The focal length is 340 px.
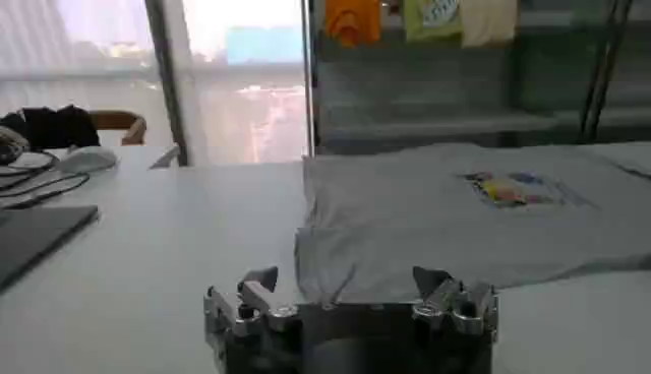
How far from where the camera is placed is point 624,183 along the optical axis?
518mm

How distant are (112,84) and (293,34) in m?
0.945

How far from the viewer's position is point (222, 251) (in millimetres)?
377

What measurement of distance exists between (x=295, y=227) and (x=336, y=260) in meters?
0.094

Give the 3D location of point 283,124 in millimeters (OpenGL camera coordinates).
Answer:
(-226, 348, -1751)

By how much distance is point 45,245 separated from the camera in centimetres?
37.7

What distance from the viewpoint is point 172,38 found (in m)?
1.594

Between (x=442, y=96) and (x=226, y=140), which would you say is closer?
(x=442, y=96)

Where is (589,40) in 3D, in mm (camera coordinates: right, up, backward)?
(879, 506, -1114)

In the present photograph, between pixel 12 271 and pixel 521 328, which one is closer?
pixel 521 328

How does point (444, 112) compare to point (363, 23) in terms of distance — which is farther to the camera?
point (444, 112)

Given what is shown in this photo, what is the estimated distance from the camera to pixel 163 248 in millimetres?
386

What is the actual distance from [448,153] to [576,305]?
417 mm

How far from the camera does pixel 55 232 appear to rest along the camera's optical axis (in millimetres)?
403

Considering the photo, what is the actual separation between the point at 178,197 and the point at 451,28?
100.8cm

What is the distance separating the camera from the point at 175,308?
29.5 centimetres

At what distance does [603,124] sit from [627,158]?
818 millimetres

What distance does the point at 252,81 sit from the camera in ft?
5.476

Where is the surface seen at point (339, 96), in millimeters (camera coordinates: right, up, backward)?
(57, 429, -1513)

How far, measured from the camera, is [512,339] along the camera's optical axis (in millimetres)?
252

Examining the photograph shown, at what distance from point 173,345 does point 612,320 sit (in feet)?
1.143

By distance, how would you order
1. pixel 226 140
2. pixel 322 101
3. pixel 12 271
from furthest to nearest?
pixel 226 140 → pixel 322 101 → pixel 12 271

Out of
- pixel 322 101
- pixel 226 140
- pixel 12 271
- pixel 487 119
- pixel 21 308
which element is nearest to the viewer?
pixel 21 308
